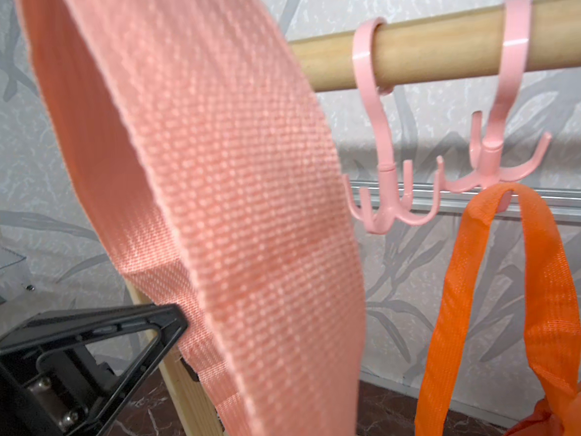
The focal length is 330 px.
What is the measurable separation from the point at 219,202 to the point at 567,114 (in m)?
0.489

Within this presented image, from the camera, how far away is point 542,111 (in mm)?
392

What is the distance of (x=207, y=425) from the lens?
1.586 feet

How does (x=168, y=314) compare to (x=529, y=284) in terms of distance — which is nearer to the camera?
(x=168, y=314)

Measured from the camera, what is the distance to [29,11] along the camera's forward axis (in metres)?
0.077

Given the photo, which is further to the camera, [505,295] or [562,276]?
[505,295]

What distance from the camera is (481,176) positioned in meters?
0.221

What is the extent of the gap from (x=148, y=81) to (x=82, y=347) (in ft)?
0.629

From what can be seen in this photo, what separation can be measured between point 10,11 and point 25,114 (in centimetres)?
15.0

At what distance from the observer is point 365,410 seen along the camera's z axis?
0.603 meters

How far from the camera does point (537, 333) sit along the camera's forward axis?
0.234m

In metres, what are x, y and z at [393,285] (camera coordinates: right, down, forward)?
(0.192, 0.118, 0.595)

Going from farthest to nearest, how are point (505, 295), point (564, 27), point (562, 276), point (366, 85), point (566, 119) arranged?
point (505, 295), point (566, 119), point (562, 276), point (366, 85), point (564, 27)

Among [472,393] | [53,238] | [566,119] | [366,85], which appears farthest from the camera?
[53,238]

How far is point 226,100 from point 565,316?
280 mm

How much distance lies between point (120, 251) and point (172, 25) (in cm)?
13.3

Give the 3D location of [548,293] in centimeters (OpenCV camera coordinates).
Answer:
(18.3, 4.9, 21.7)

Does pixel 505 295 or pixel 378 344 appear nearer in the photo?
pixel 505 295

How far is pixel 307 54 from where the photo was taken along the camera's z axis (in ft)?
0.674

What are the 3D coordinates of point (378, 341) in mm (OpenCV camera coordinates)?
(183, 238, 658)

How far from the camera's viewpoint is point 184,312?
0.617 feet

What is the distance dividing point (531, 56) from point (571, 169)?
34.2cm

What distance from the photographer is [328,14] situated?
493mm
